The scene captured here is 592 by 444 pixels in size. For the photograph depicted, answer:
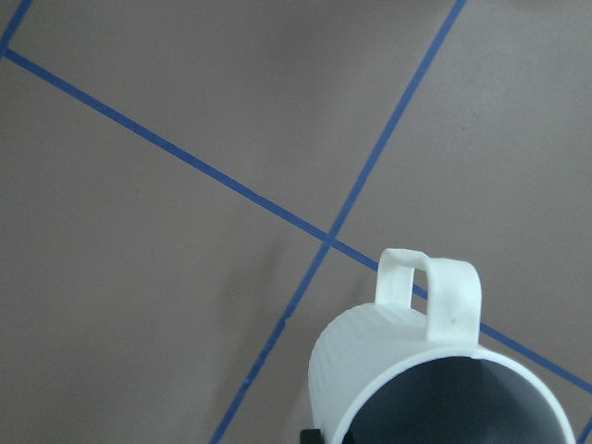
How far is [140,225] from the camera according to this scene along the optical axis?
46.6 centimetres

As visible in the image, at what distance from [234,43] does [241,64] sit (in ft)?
0.078

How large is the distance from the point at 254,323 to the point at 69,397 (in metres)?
0.216

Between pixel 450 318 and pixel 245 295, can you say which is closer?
pixel 450 318

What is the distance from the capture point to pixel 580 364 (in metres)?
0.508

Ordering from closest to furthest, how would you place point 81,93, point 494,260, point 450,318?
point 450,318 < point 81,93 < point 494,260

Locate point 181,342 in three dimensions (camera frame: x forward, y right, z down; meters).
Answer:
(0.474, -0.126, 0.130)

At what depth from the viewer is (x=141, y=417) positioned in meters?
0.474

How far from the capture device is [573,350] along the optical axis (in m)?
0.507

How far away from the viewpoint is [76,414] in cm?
46.9

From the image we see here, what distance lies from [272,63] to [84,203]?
0.252 meters

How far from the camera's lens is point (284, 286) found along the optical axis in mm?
480

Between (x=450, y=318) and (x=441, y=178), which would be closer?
(x=450, y=318)

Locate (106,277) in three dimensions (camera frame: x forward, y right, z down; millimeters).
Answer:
(466, -205, 57)

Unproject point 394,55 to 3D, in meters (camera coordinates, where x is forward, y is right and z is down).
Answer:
(0.477, 0.109, -0.187)

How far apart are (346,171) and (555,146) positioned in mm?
245

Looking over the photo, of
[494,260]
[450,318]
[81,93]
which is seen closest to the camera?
[450,318]

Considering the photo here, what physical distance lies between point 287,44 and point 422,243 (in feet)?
0.875

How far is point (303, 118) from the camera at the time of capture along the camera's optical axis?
47.4cm

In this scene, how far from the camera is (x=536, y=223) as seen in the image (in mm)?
497

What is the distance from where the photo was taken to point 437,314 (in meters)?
0.179

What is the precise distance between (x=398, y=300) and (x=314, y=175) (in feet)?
0.855
